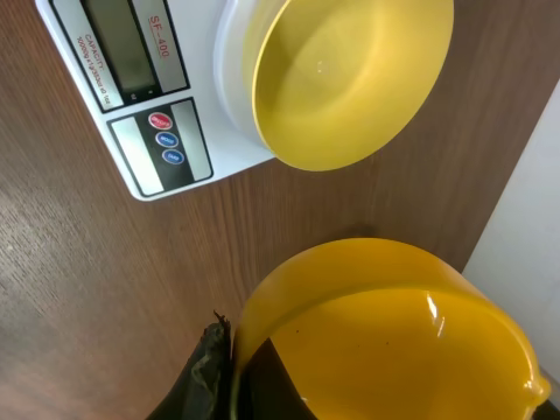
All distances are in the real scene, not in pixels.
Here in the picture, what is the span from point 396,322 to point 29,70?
0.227 meters

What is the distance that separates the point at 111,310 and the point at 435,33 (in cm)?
35.3

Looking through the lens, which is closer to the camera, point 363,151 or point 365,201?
point 363,151

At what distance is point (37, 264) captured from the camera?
28.6 centimetres

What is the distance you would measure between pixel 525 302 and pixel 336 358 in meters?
0.648

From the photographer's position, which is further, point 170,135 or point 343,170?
point 343,170

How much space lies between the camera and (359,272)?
0.084 m

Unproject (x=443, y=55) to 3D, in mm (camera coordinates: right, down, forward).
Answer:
(92, -87, 223)

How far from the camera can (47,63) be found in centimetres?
20.4

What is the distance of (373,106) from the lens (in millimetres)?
254

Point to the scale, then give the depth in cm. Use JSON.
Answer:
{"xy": [151, 130], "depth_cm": 24.0}

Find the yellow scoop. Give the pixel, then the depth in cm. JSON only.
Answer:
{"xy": [383, 327], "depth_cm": 10.6}

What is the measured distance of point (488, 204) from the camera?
599 millimetres

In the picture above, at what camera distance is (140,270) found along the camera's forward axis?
0.344 metres

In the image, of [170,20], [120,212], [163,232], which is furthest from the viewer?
[163,232]

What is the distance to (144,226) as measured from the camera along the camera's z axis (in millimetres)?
312

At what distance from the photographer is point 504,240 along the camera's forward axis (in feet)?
2.046

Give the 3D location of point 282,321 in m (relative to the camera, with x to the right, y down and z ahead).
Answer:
(0.000, 0.023, 0.079)

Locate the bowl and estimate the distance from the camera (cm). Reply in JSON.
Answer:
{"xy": [354, 75], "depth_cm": 25.7}

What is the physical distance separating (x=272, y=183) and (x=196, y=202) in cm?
7.3
